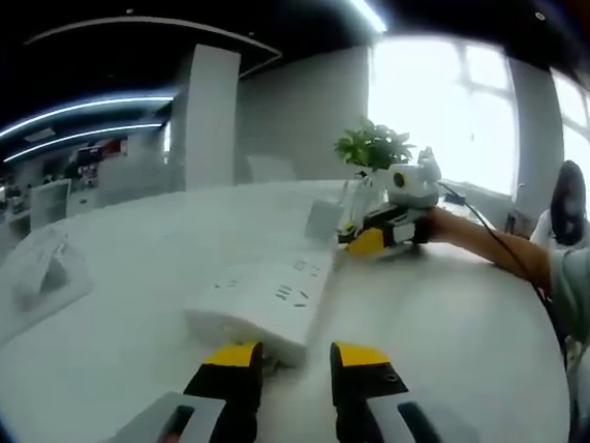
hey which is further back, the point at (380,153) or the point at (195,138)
The point at (195,138) is deeper.
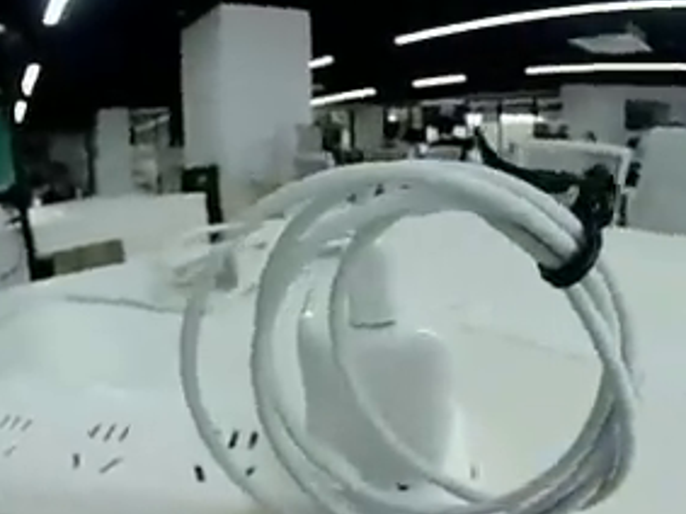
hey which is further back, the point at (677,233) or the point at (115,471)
The point at (677,233) is deeper.
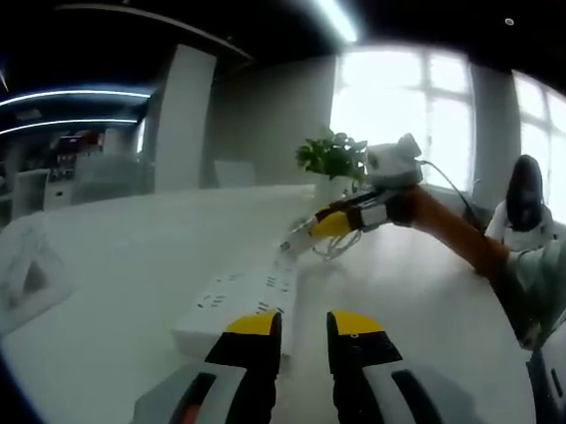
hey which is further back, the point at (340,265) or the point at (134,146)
The point at (134,146) is deeper.
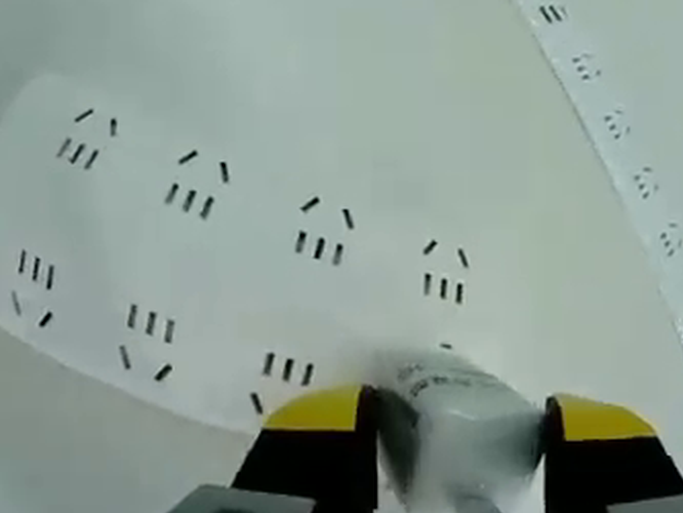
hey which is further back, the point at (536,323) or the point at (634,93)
The point at (634,93) is deeper.
